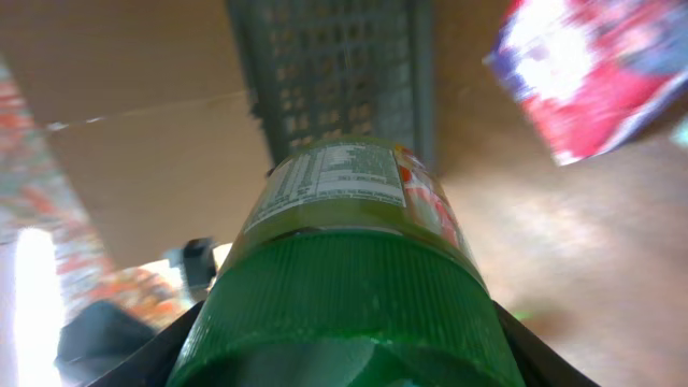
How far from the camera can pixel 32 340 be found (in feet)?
6.783

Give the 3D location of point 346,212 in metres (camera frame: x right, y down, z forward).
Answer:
(0.001, 0.005, 0.083)

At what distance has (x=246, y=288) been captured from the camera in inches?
2.94

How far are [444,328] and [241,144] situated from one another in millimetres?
902

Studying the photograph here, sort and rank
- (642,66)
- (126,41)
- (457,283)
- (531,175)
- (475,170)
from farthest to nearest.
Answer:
(126,41), (475,170), (531,175), (642,66), (457,283)

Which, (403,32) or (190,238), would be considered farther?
(190,238)

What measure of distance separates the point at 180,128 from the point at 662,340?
91.6 centimetres

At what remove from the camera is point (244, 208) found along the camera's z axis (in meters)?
0.974

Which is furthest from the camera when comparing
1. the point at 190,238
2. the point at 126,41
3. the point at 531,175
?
the point at 190,238

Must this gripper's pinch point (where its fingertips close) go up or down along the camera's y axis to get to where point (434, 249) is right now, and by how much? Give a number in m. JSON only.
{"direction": "up", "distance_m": 0.022}

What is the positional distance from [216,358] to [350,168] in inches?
2.29

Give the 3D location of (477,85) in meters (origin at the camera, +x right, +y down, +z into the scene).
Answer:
(0.172, -0.135, 0.437)

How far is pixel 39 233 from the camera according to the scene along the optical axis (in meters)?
2.321

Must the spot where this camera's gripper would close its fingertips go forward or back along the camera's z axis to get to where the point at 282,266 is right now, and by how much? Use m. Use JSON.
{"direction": "back", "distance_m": 0.020}

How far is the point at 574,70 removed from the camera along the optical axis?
0.745 feet

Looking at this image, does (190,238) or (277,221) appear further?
(190,238)

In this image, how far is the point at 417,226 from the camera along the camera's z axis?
0.276ft

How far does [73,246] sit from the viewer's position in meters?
2.398

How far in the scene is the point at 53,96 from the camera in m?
0.768

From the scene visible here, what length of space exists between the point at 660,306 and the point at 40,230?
3.058 m

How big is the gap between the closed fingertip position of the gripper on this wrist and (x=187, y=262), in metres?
0.281

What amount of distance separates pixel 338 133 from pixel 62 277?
9.319 ft

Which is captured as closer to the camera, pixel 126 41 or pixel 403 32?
pixel 403 32

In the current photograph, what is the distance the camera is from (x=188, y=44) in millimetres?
796

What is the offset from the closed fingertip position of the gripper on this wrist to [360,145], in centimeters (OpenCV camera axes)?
(0.7, -5.0, 1.8)

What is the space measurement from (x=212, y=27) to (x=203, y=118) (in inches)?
8.34

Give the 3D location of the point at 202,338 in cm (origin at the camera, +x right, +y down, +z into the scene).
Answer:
(-2.8, 3.0, 7.1)
